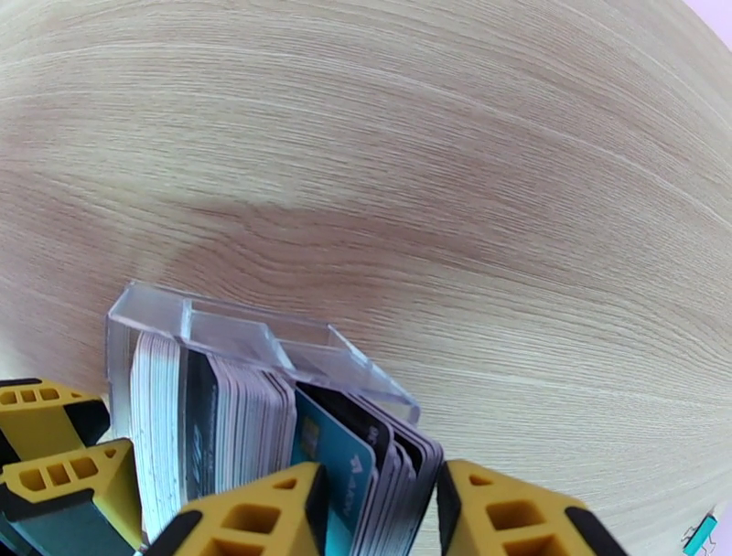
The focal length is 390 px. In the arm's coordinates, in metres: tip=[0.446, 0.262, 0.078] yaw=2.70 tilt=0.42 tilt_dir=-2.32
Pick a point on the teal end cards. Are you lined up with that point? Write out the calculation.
Teal end cards: pixel (343, 466)
Spot straight below the gripper: (386, 478)
Gap right in the picture ~ -0.012 m
Gap up in the picture ~ 0.006 m
Picture right, in the arm's axes = (cos(yaw), sin(yaw)) = (cos(2.70), sin(2.70)) = (-0.904, 0.427)
Picture up, in the arm's axes = (-sin(yaw), cos(yaw)) = (-0.427, -0.904)
Move = gap right * picture right + gap up * picture up = -0.012 * (-0.904, 0.427) + 0.006 * (-0.427, -0.904) = (0.008, -0.011) m
Target = tip + move = (0.446, 0.262) + (0.008, -0.011) = (0.454, 0.251) m
Distance to move = sqrt(0.008**2 + (-0.011)**2) = 0.014 m
Lined up (within 0.02 m)? 0.014 < 0.02, so yes
